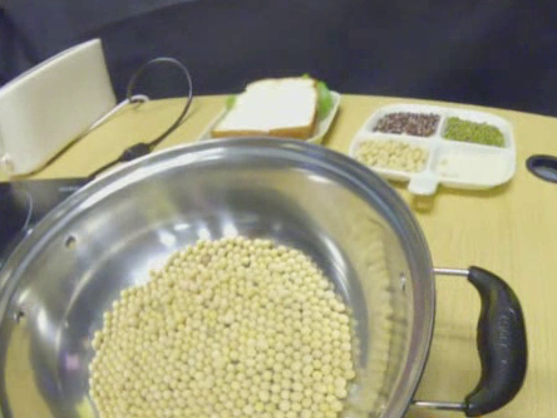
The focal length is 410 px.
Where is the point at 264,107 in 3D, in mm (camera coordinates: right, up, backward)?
(-25, 133, -465)

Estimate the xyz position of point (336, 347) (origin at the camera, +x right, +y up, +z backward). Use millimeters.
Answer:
(28, -82, -202)

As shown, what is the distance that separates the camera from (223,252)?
278 millimetres

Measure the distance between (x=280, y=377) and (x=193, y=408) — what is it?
0.055 meters

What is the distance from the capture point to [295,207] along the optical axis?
265mm

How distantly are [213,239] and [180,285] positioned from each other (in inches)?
1.80

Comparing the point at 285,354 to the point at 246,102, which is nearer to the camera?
the point at 285,354

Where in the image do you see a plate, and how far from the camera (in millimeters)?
(328, 121), 458 millimeters

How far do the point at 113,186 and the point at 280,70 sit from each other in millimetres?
475

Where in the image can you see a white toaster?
[34,103]

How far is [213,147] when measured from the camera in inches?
11.32

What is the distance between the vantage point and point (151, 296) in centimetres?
26.4

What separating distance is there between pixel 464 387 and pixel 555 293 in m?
0.104

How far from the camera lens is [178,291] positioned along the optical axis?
0.263m

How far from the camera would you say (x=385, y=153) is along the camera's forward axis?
38.2cm

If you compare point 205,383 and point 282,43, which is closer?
point 205,383

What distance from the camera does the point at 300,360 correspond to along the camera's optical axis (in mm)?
204

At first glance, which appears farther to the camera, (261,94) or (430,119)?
(261,94)

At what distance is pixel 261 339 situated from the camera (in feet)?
0.727
